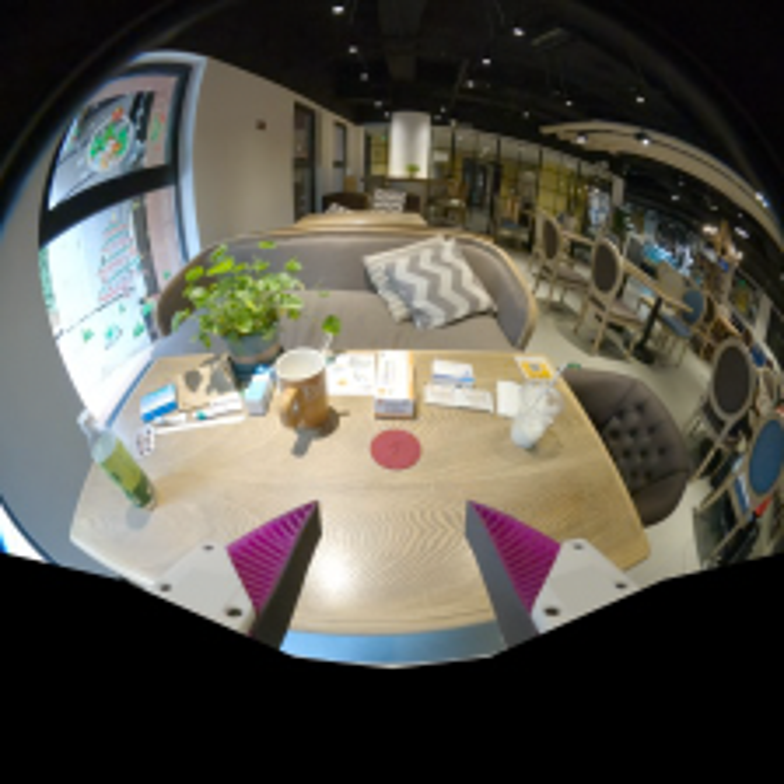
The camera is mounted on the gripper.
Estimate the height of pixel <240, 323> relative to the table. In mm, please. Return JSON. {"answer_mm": 159}
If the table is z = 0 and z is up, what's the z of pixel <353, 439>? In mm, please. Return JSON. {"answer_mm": 0}
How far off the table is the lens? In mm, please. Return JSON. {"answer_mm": 432}
